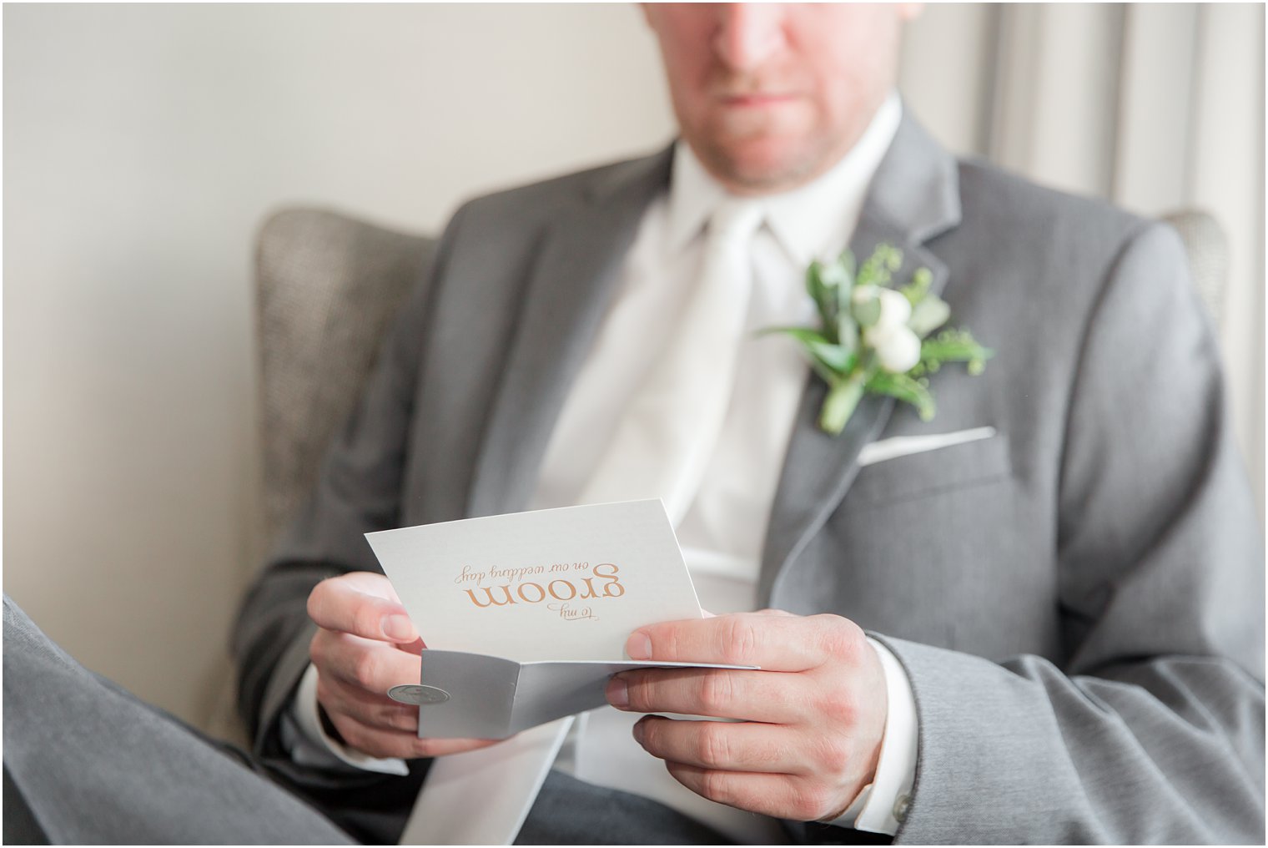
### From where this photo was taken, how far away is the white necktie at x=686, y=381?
Estimated at 1016 mm.

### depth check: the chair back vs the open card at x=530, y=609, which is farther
I'd go with the chair back.

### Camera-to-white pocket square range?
Close to 960 mm.

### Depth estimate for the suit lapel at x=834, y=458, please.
It's about 956 mm away.

